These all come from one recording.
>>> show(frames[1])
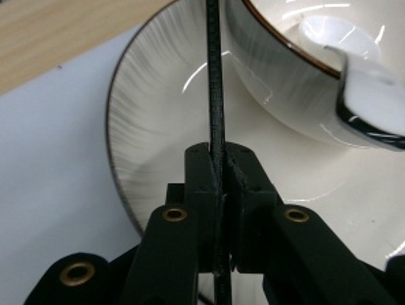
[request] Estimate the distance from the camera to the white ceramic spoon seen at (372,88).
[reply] 0.068 meters
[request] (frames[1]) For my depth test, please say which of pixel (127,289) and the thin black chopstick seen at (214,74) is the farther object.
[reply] the thin black chopstick seen at (214,74)
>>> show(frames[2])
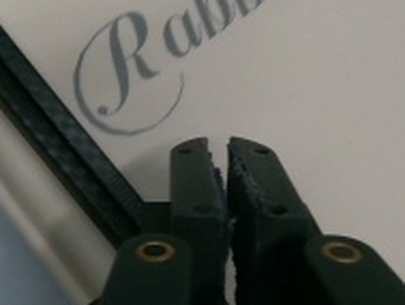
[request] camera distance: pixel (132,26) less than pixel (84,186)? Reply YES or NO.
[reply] NO
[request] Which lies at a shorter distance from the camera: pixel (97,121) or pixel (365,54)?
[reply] pixel (97,121)
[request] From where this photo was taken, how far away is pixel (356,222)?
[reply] 0.126 meters
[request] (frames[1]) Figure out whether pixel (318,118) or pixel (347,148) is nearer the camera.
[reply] pixel (318,118)
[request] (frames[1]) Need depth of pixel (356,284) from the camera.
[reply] 0.051 meters
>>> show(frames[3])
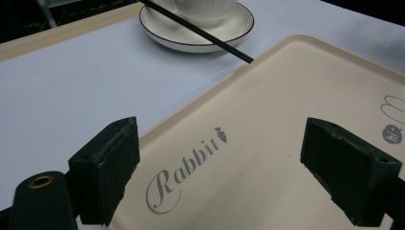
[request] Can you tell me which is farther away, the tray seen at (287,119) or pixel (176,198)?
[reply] the tray seen at (287,119)
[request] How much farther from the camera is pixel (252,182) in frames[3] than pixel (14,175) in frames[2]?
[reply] 0.077 meters
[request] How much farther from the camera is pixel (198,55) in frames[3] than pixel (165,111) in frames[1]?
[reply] 0.167 meters
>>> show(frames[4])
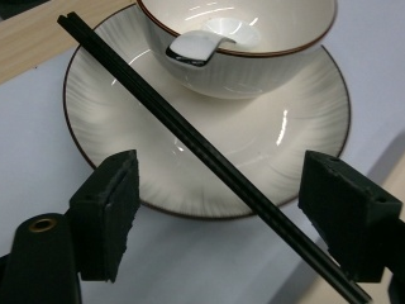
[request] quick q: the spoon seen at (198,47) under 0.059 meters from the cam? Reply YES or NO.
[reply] NO
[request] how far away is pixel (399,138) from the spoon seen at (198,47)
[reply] 0.183 meters
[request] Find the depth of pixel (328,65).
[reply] 0.195 meters
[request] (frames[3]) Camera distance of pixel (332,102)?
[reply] 0.262 meters
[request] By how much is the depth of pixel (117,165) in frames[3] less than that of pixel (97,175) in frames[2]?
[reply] 0.042 meters
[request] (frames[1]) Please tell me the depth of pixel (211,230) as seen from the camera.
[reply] 0.076 meters
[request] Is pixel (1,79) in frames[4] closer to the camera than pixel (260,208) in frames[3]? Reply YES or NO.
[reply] NO
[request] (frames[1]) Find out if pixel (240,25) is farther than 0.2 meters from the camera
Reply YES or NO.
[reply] NO
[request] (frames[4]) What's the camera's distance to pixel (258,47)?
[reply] 0.194 meters
